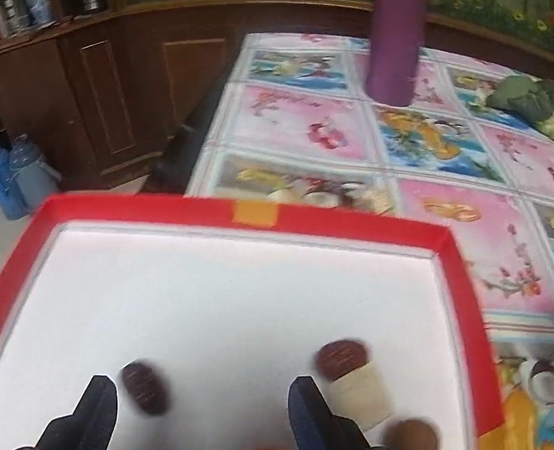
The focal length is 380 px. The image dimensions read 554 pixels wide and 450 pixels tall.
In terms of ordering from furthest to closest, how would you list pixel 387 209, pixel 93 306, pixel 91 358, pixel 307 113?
pixel 307 113, pixel 387 209, pixel 93 306, pixel 91 358

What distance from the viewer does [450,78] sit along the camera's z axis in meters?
0.498

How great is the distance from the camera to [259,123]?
35.4 cm

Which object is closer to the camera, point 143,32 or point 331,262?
point 331,262

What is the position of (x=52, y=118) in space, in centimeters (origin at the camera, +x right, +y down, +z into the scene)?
(-84.8, -45.4, 125.8)

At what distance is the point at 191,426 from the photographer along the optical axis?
0.478ft

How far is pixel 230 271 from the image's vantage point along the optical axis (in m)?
0.213

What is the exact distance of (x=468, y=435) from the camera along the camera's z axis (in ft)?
0.500

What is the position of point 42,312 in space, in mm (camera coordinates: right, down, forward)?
(-132, 47, 179)

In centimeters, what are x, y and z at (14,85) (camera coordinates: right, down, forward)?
(-96.9, -59.5, 113.9)

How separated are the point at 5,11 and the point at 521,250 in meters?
1.771

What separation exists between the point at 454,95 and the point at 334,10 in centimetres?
81.5

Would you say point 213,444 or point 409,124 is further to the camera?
point 409,124

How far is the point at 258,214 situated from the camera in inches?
8.81

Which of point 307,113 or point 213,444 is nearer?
point 213,444

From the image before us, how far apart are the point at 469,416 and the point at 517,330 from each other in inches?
3.23

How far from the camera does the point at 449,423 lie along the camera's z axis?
0.159m

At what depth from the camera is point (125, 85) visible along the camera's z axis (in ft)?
4.292

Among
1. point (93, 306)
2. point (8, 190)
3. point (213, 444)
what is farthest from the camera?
point (8, 190)

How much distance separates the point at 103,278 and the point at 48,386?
7.2cm

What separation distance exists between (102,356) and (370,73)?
1.335ft

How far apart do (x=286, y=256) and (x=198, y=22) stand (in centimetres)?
121.1

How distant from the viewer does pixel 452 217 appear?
0.920ft
